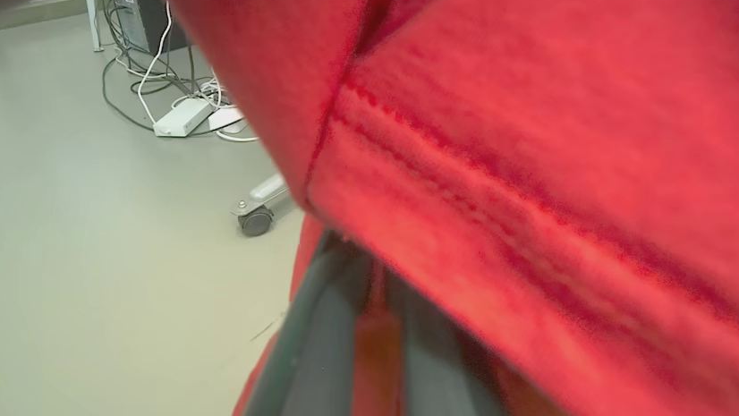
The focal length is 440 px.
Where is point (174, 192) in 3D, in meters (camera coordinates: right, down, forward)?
(-0.433, -0.035, 0.982)

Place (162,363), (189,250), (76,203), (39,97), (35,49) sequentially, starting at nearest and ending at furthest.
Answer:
1. (162,363)
2. (189,250)
3. (76,203)
4. (39,97)
5. (35,49)

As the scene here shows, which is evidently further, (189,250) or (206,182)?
(206,182)

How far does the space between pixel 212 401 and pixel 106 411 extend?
0.447ft

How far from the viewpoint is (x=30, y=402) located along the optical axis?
60.2cm

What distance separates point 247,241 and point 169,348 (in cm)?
24.3

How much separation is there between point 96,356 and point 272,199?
0.424 metres

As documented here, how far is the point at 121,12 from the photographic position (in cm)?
168.1

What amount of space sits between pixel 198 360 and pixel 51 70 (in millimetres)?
1501

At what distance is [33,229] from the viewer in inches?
34.71

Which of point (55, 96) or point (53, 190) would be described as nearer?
point (53, 190)

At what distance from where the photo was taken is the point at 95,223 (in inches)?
35.24

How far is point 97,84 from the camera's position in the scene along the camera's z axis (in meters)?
1.470

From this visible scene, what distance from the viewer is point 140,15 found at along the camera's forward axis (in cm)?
159.5

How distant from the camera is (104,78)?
1506 millimetres

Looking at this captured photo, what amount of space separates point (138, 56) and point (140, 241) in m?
1.138

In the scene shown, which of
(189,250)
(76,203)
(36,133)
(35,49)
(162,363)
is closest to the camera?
(162,363)

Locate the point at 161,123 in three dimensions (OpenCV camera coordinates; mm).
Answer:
(-574, -233, 1202)

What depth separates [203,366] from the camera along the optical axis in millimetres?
651

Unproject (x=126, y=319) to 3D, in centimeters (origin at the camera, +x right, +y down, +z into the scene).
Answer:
(-38.2, 17.5, 71.4)

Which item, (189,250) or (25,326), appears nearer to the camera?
(25,326)

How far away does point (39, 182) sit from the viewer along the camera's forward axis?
1007 mm

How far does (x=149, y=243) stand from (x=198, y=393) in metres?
0.347
